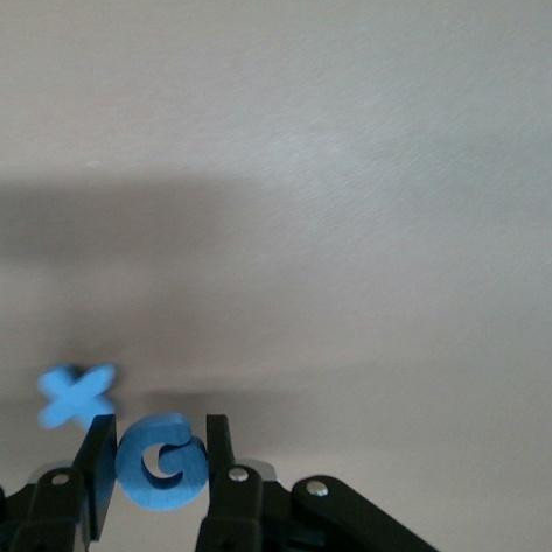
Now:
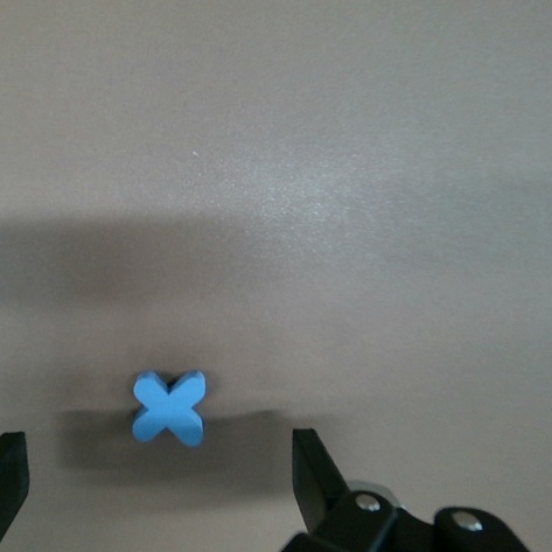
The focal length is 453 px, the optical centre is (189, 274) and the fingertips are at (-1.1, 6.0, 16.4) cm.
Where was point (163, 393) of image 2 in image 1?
[69, 385]
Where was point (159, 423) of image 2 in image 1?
[63, 412]
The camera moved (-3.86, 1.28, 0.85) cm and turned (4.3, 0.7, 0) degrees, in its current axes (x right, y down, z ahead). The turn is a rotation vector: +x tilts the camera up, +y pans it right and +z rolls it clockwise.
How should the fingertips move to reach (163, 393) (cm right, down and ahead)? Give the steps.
In image 1: (69, 385)
Lens distortion: small
Without the rotation = (69, 385) rotated by (-4.3, -0.7, 0) degrees = (60, 422)
Disparity in x = 60 - 163 = -103 px
Pixels from centre = 60 - 189 = -129 px
Depth = (focal length * move right - pixels from centre * move ahead) / disparity = (453 * (-3.86) - (-129) * 0.85) / (-103) = (-1748.58 - (-109.65)) / (-103) = -1638.93 / (-103) = 15.9 cm
Right of the camera = (x - centre x) * depth / focal length = (163 - 189) * 15.9 / 453 = -0.9 cm
Down from the camera = (y - centre y) * depth / focal length = (393 - 274) * 15.9 / 453 = 4.2 cm
Offset = (right, down, depth) - fingertips = (-0.9, 4.2, 15.9) - (-1.1, 6.0, 16.4) = (0.2, -1.8, -0.5) cm
Is that point where the fingertips would close? no
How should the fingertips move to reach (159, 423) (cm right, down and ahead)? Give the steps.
In image 1: (63, 412)
Lens distortion: small
Without the rotation = (63, 412) rotated by (-4.3, -0.7, 0) degrees = (54, 451)
Disparity in x = 54 - 159 = -105 px
Pixels from centre = 54 - 189 = -135 px
Depth = (focal length * move right - pixels from centre * move ahead) / disparity = (453 * (-3.86) - (-135) * 0.85) / (-105) = (-1748.58 - (-114.75)) / (-105) = -1633.83 / (-105) = 15.6 cm
Right of the camera = (x - centre x) * depth / focal length = (159 - 189) * 15.6 / 453 = -1.0 cm
Down from the camera = (y - centre y) * depth / focal length = (423 - 274) * 15.6 / 453 = 5.1 cm
Offset = (right, down, depth) - fingertips = (-1.0, 5.1, 15.6) - (-1.1, 6.0, 16.4) = (0.1, -0.9, -0.8) cm
Is that point where the fingertips would close? yes
